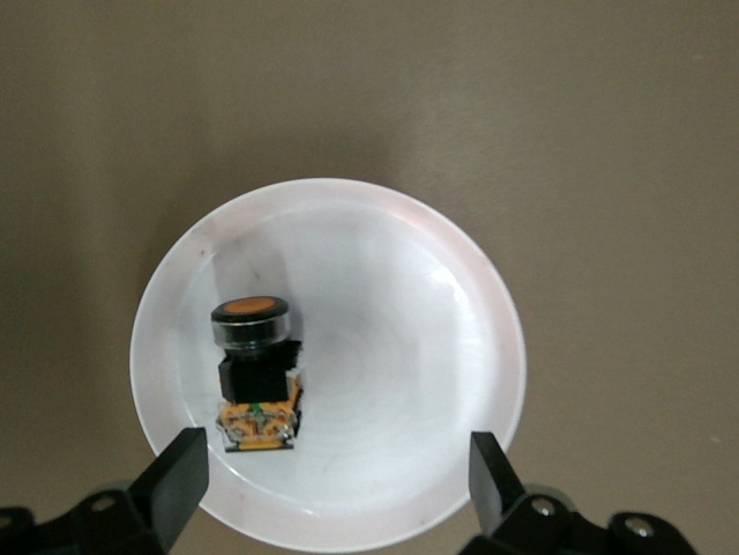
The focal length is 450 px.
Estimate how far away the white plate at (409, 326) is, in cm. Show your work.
Physical size ≈ 18.3 cm
Opposite edges: (203, 219), (456, 509)
Apparent size = sqrt((456 - 203)^2 + (509 - 219)^2) = 385 px
Depth = focal length * physical size / apparent size = 450 * 18.3 / 385 = 21.4 cm
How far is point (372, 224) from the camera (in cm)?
20.9
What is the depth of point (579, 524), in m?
0.103
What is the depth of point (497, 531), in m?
0.095
